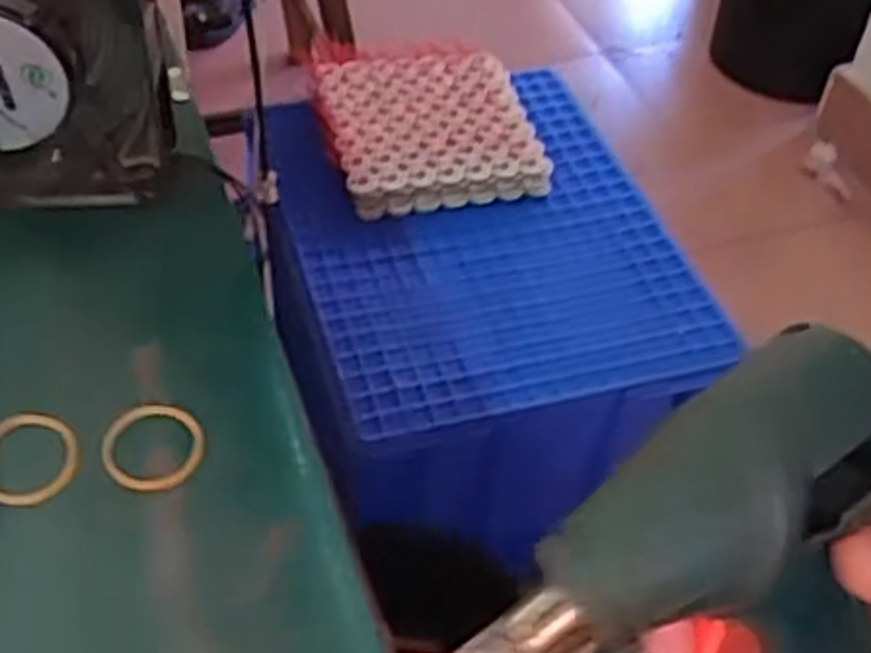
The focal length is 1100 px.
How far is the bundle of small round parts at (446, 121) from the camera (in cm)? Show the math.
Endpoints: (323, 127), (535, 129)
Real size ≈ 23.8 cm
Apparent size = sqrt((535 - 323)^2 + (129 - 127)^2) = 212 px
Distance from the camera = focal length * real size / apparent size = 1100 * 23.8 / 212 = 123.5 cm
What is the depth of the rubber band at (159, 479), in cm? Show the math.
Endpoints: (100, 448), (206, 448)
Real size ≈ 3.4 cm
Apparent size = 206 - 100 = 106 px
Distance from the camera = focal length * real size / apparent size = 1100 * 3.4 / 106 = 35.3 cm
